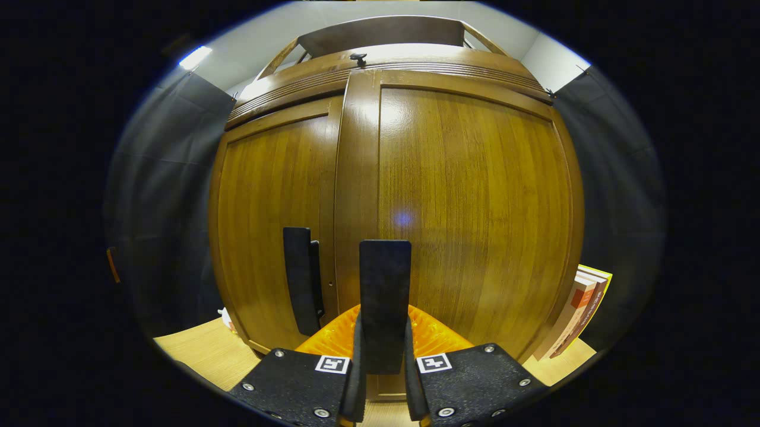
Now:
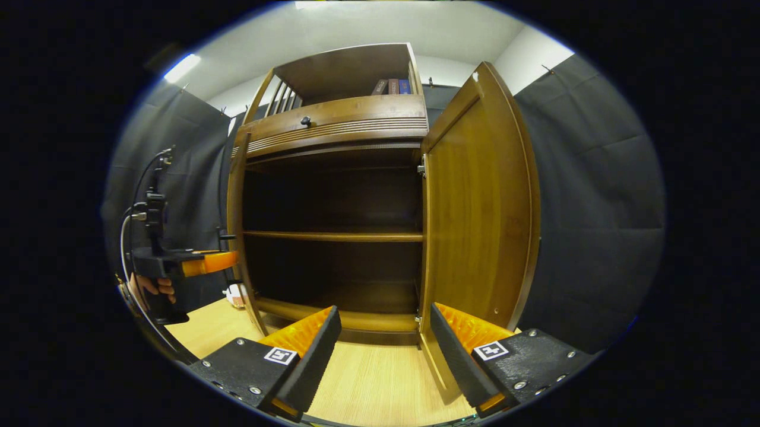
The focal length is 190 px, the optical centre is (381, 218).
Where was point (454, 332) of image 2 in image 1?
on the gripper
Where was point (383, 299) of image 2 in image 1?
hidden
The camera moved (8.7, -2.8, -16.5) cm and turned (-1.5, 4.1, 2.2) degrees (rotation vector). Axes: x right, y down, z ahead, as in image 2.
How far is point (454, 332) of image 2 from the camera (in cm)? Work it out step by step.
In image 1: it moves with the camera, so can't triangulate
Depth ≈ 9.1 cm
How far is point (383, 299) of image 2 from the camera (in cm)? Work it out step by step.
In image 1: hidden, so can't triangulate
Depth ≈ 61.4 cm
